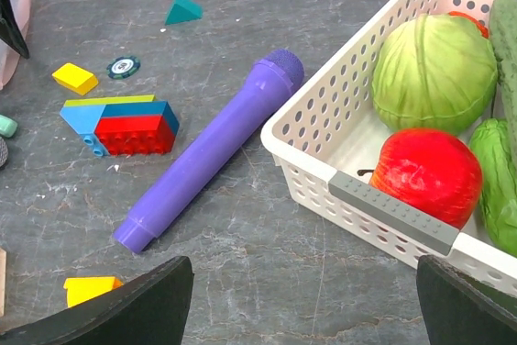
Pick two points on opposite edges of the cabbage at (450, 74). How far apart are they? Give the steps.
Actual size ~ 9.1 cm
Edges: (375, 68), (496, 79)
Size in the image = sqrt((496 - 375)**2 + (79 - 68)**2) = 121 px
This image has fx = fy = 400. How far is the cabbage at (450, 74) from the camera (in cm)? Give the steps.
Distance from the camera = focal length * actual size / size in the image = 400 * 9.1 / 121 = 30.1 cm
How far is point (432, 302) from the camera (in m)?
0.131
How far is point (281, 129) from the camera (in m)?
0.278
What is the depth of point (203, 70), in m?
0.448
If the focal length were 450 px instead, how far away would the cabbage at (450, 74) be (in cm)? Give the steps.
Distance from the camera = focal length * actual size / size in the image = 450 * 9.1 / 121 = 33.8 cm
